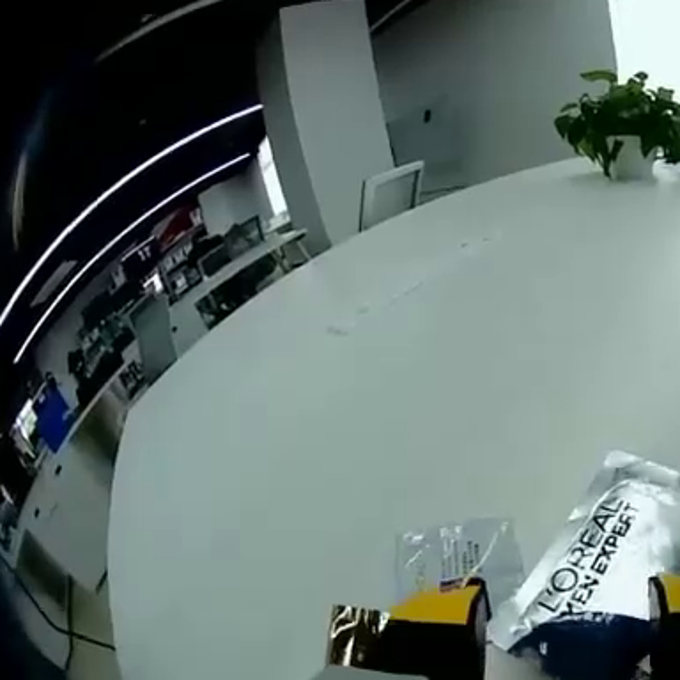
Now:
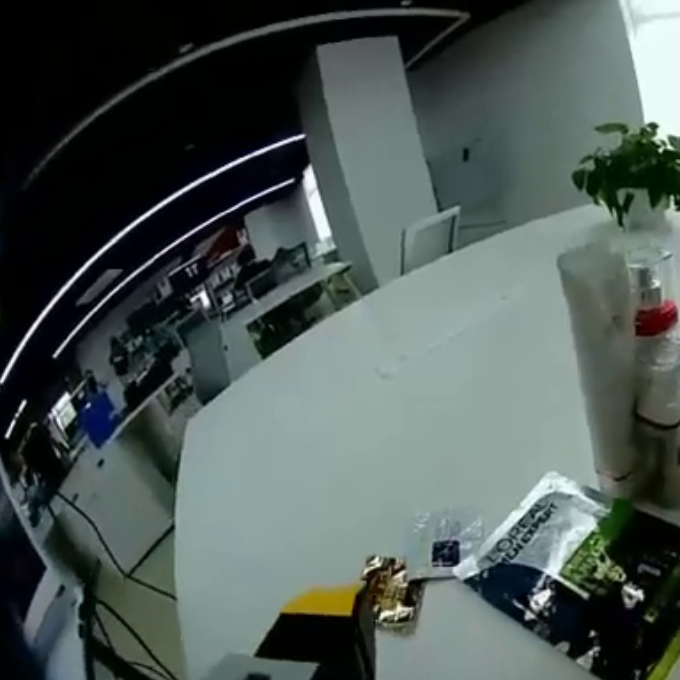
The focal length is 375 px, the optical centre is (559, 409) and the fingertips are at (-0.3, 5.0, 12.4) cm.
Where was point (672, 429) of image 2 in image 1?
out of view
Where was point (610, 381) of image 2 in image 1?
out of view
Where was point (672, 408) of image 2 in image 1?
out of view
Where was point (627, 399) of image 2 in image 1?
out of view
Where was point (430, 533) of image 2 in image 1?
[431, 568]
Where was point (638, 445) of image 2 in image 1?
out of view
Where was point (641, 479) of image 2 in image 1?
out of view
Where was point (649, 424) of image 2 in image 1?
out of view
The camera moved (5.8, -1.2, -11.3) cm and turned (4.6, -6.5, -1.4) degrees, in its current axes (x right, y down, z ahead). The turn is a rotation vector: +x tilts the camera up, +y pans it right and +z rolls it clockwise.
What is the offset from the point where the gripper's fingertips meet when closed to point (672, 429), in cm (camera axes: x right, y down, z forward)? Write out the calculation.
Match in image 1: out of view, so can't triangulate
Depth ≈ 21.3 cm
Right of the camera ≈ 6.6 cm
Down from the camera ≈ 1.2 cm
Offset = (right, down, depth) - fingertips = (6.6, 1.2, 21.3) - (-0.3, 5.0, 12.4) = (6.9, -3.8, 8.9) cm
Is that point where the fingertips would close? no
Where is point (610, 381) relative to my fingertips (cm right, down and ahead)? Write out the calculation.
Match in image 1: out of view, so can't triangulate
Depth ≈ 20.5 cm
Right of the camera = (x - centre x) × depth / focal length = (610 - 559) × 20.5 / 375 = 2.8 cm
Down from the camera = (y - centre y) × depth / focal length = (381 - 409) × 20.5 / 375 = -1.5 cm
Offset = (right, down, depth) - fingertips = (2.8, -1.5, 20.5) - (-0.3, 5.0, 12.4) = (3.1, -6.5, 8.1) cm
Is that point where the fingertips would close? no
